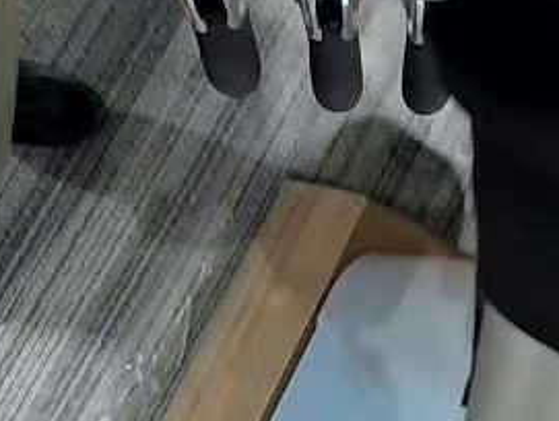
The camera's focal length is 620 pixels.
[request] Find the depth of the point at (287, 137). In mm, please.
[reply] Depth: 640mm.
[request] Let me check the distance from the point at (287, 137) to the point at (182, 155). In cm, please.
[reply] approx 10cm
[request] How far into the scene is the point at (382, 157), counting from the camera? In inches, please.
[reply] Maybe 26in.
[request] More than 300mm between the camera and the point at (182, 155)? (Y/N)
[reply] Y
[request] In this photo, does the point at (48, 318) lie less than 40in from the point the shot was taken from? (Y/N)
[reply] Y
